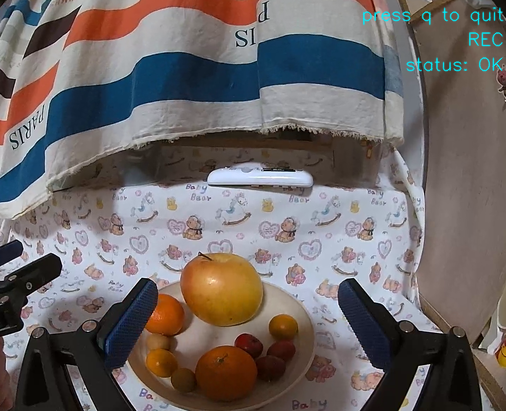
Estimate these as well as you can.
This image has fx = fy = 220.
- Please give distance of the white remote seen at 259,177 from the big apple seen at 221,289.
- 14.7 cm.
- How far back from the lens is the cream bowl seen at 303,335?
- 18.5 cm.
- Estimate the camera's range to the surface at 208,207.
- 29.2 cm.
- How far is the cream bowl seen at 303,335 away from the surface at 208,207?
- 20.1 cm.
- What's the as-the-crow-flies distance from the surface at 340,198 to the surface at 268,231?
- 11.6 cm.
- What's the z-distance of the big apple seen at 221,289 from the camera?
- 19.5 cm.
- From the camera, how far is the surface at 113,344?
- 5.3 cm.
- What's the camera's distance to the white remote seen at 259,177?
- 27.7 cm.
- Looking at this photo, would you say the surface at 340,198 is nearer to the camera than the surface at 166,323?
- No.
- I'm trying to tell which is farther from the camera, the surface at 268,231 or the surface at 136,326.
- The surface at 268,231.
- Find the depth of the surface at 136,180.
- 30.2 cm.
